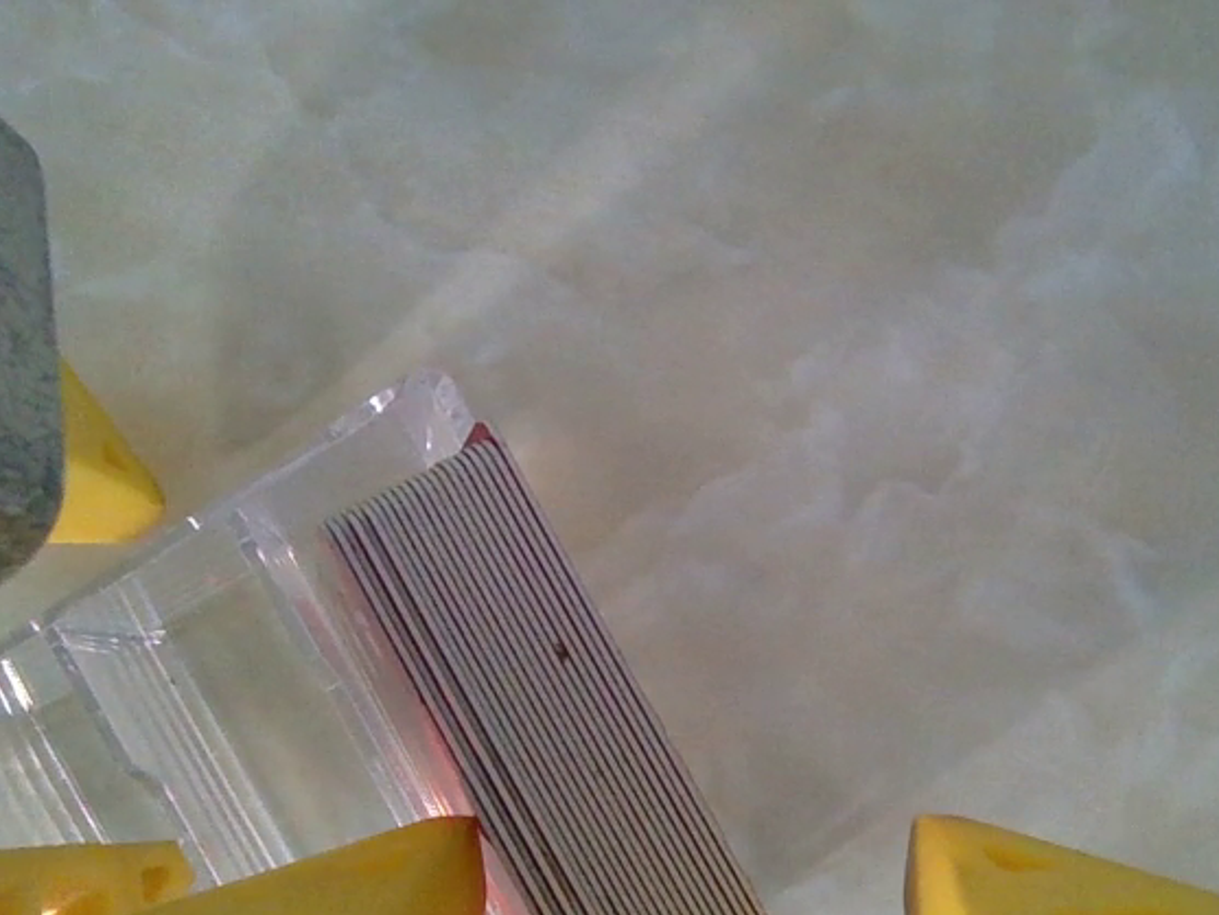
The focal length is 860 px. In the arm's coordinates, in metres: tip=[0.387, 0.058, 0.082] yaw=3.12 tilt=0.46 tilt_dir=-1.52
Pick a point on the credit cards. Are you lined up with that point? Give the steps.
Credit cards: at (561, 767)
Spot straight below the gripper: (697, 860)
Error right in the picture ≈ -0.013 m
Error up in the picture ≈ 0.012 m
Picture right, in the arm's axes = (cos(yaw), sin(yaw)) = (cos(3.12), sin(3.12)) = (-1.000, 0.022)
Picture up, in the arm's axes = (-sin(yaw), cos(yaw)) = (-0.022, -1.000)
Move = error right × picture right + error up × picture up = -0.013 × (-1.000, 0.022) + 0.012 × (-0.022, -1.000) = (0.013, -0.012) m
Goal = tip + move = (0.387, 0.058) + (0.013, -0.012) = (0.400, 0.046) m
Length of the move = √(0.013² + (-0.012)²) = 0.018 m
Lined up (within 0.02 m)? 0.018 < 0.02, so yes
